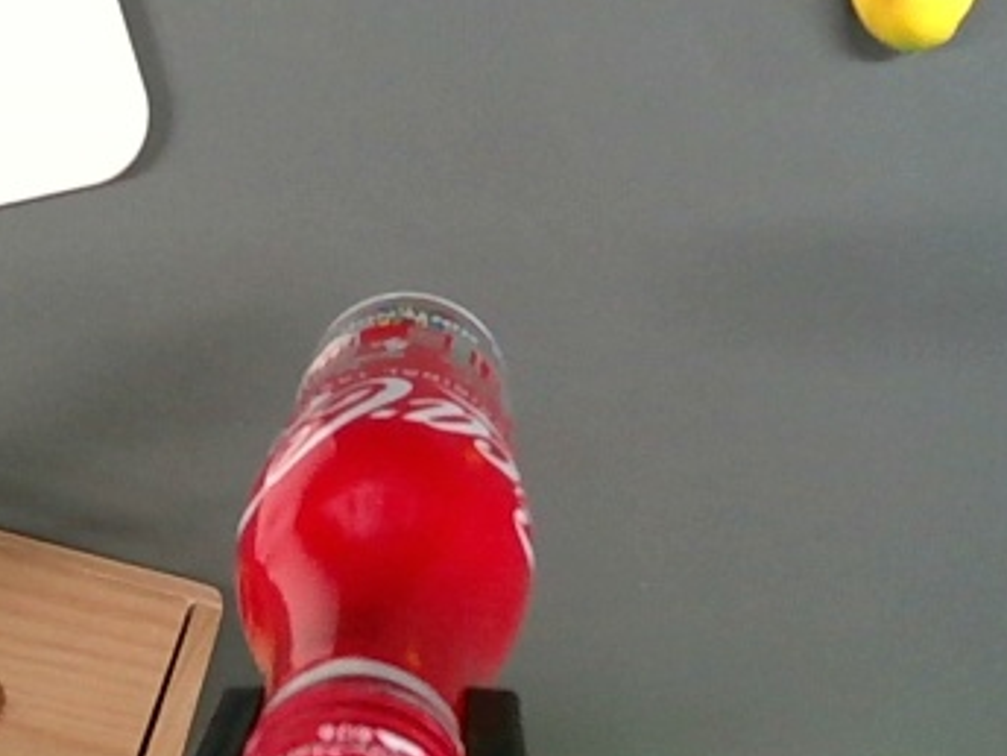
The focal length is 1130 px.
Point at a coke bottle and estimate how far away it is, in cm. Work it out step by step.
Position in the image: (384, 534)
Endpoints: (245, 629), (518, 634)
Apparent size = √((518 − 245)² + (634 − 629)²) = 273 px
Physical size ≈ 4.4 cm
Depth = focal length × physical size ÷ apparent size = 1130 × 4.4 ÷ 273 = 18.2 cm
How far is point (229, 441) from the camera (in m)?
0.564
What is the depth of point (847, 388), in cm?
56.2
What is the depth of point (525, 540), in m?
0.196
